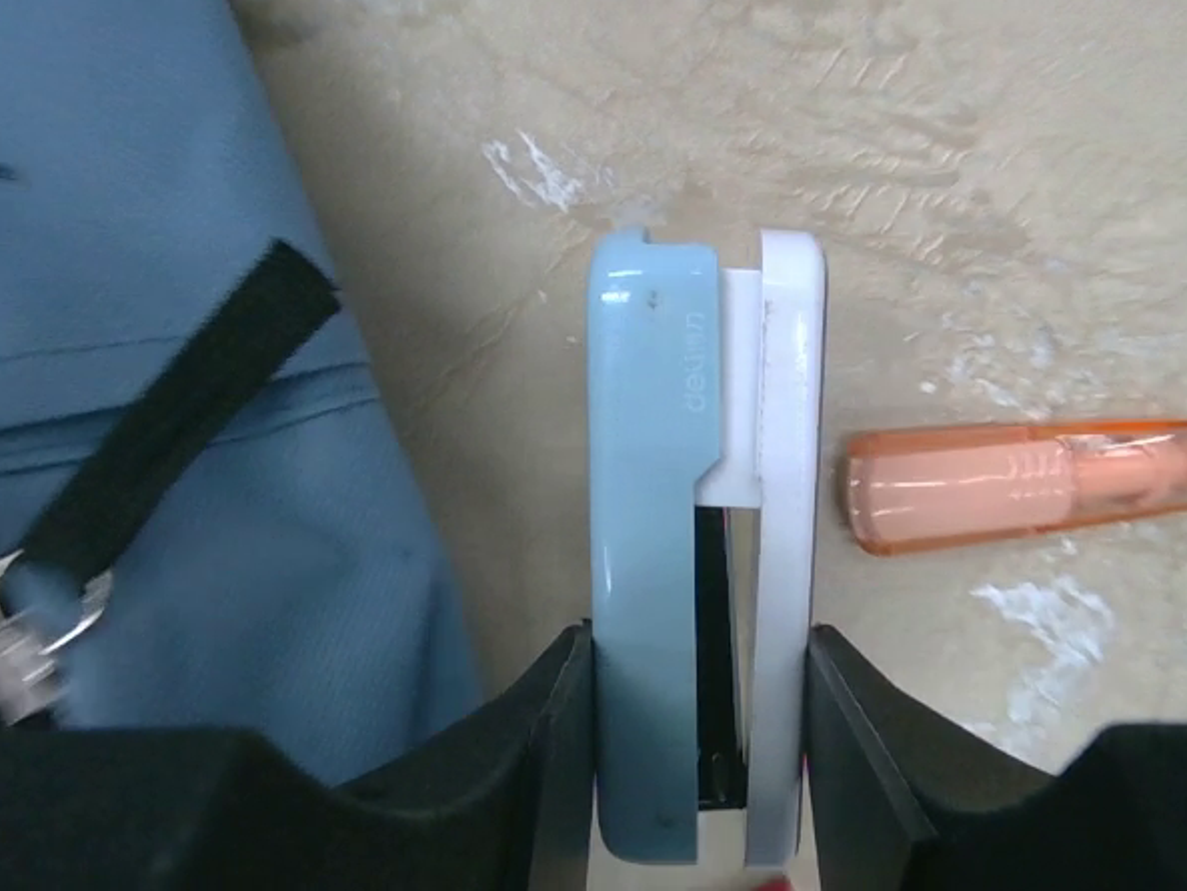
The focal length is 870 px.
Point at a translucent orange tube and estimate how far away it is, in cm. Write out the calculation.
Location: (1035, 487)
Opposite edges: (1032, 425), (1038, 533)
Size in pixels = sqrt((1038 - 1032)**2 + (533 - 425)**2) = 108 px
Real size ~ 2.4 cm
Depth = focal length * real size / size in pixels = 870 * 2.4 / 108 = 19.3 cm
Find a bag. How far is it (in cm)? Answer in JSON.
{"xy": [75, 231], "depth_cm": 12.3}
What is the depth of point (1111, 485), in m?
0.19
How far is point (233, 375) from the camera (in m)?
0.12
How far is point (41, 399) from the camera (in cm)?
11.1
